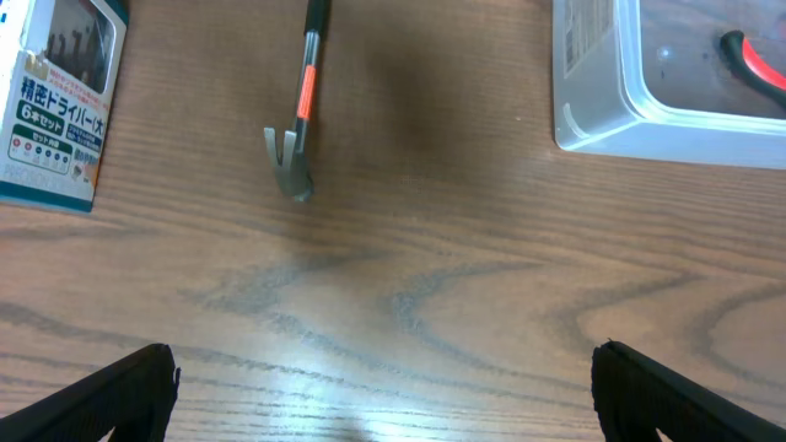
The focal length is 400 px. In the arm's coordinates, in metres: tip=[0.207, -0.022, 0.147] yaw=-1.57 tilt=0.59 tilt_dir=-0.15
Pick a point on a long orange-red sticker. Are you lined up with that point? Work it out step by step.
Long orange-red sticker: pixel (307, 92)
Spot straight below the gripper: (367, 305)
Gap right in the picture ≈ -0.040 m
Gap up in the picture ≈ 0.126 m
Picture right, in the arm's axes = (cos(yaw), sin(yaw)) = (cos(-1.57), sin(-1.57)) = (0.001, -1.000)
Picture up, in the arm's axes = (-sin(yaw), cos(yaw)) = (1.000, 0.001)
Move = gap right · picture right + gap up · picture up = -0.040 · (0.001, -1.000) + 0.126 · (1.000, 0.001) = (0.126, 0.040) m
Target = tip + move = (0.207, -0.022) + (0.126, 0.040) = (0.333, 0.018) m
Distance to move = √(0.126² + 0.040²) = 0.132 m
Lined up (within 0.02 m)? 0.132 ≥ 0.02, so no
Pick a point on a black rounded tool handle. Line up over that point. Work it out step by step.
Black rounded tool handle: pixel (752, 68)
Spot straight below the gripper: (367, 305)
Gap right in the picture ≈ 0.272 m
Gap up in the picture ≈ 0.171 m
Picture right, in the arm's axes = (cos(yaw), sin(yaw)) = (cos(-1.57), sin(-1.57)) = (0.001, -1.000)
Picture up, in the arm's axes = (-sin(yaw), cos(yaw)) = (1.000, 0.001)
Move = gap right · picture right + gap up · picture up = 0.272 · (0.001, -1.000) + 0.171 · (1.000, 0.001) = (0.171, -0.272) m
Target = tip + move = (0.207, -0.022) + (0.171, -0.272) = (0.378, -0.294) m
Distance to move = √(0.171² + (-0.272)²) = 0.321 m
Lined up before the move (within 0.02 m)? 0.321 ≥ 0.02, so no
